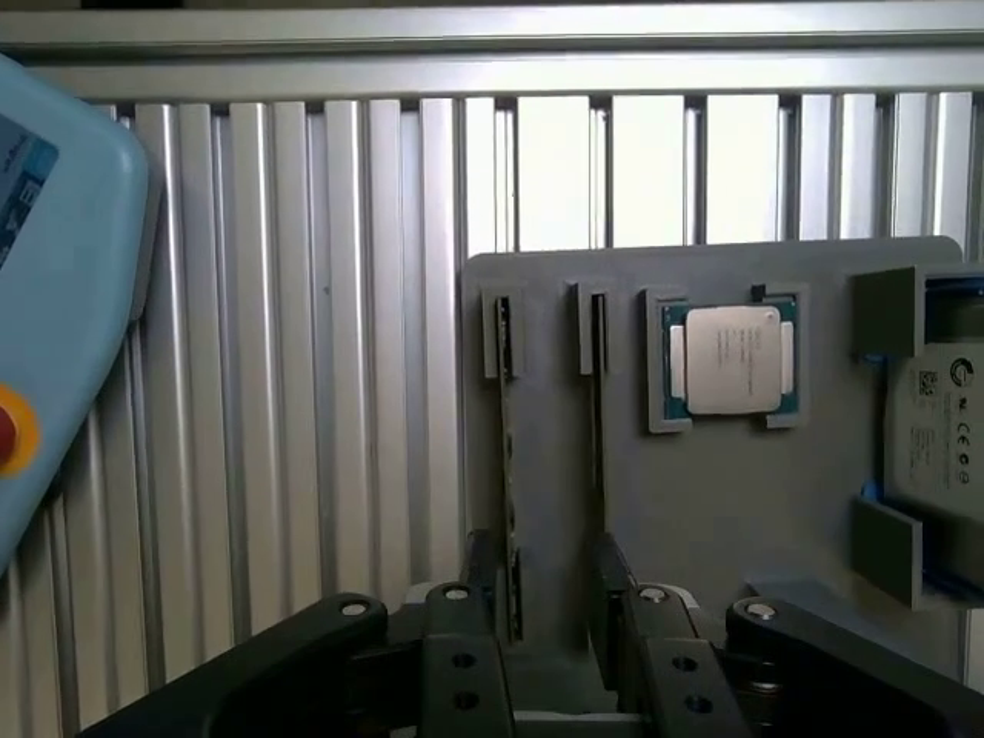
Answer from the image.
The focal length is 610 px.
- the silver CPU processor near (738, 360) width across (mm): 48
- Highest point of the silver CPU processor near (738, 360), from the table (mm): 22
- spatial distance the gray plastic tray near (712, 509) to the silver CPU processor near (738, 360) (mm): 65
